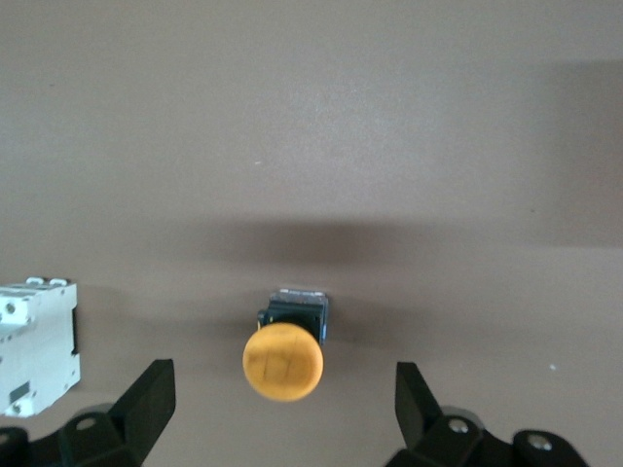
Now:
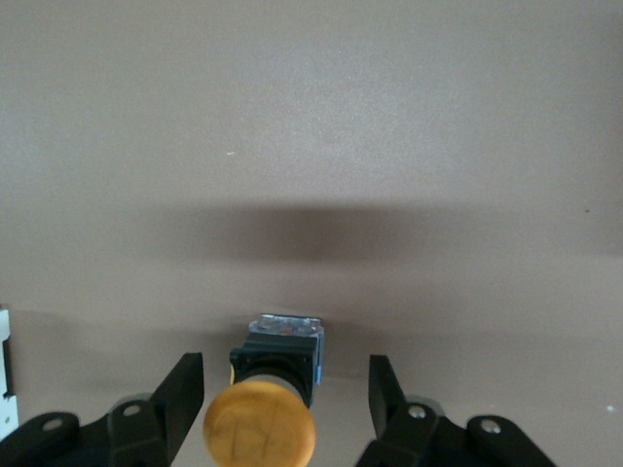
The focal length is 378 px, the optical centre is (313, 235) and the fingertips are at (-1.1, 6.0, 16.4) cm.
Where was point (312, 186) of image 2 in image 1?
[320, 189]
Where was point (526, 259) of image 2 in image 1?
[486, 248]
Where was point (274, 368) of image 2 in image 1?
[291, 319]
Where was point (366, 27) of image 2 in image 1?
[363, 68]
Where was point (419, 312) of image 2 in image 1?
[403, 290]
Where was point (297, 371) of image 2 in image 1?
[308, 324]
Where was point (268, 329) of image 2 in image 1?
[285, 298]
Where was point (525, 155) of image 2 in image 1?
[484, 167]
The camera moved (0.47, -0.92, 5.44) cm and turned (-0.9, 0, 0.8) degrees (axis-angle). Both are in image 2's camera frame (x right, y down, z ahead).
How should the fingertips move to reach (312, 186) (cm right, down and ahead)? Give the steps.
Same point in image 1: (320, 189)
Lens distortion: small
Corrected for the turn = (320, 189) rotated by (0.9, 0, -0.8) degrees = (319, 183)
Disparity in x = 319 - 312 = 7 px, too small to triangulate
Depth ≈ 18.9 cm
Right of the camera = (x - centre x) · depth / focal length = (312 - 313) · 18.9 / 378 = 0.0 cm
Down from the camera = (y - centre y) · depth / focal length = (186 - 235) · 18.9 / 378 = -2.4 cm
Offset = (right, down, depth) - fingertips = (0.0, -2.4, 18.9) - (-1.1, 6.0, 16.4) = (1.1, -8.4, 2.5) cm
Would the fingertips close on that exact spot? no
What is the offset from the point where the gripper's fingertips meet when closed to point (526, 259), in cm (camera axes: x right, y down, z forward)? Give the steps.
Same point in image 1: (486, 248)
Lens distortion: small
Corrected for the turn = (486, 248) rotated by (0.9, 0, -0.8) degrees = (486, 240)
Disparity in x = 486 - 526 = -40 px
Pixels from centre = 486 - 313 = 173 px
Depth = (focal length · move right - pixels from centre · move ahead) / disparity = (378 · 0.47 - 173 · 5.44) / (-40) = (177.66 - 941.12) / (-40) = -763.46 / (-40) = 19.1 cm
Right of the camera = (x - centre x) · depth / focal length = (526 - 313) · 19.1 / 378 = 10.8 cm
Down from the camera = (y - centre y) · depth / focal length = (259 - 235) · 19.1 / 378 = 1.2 cm
Offset = (right, down, depth) - fingertips = (10.8, 1.2, 19.1) - (-1.1, 6.0, 16.4) = (11.9, -4.8, 2.7) cm
Would the fingertips close on that exact spot? no
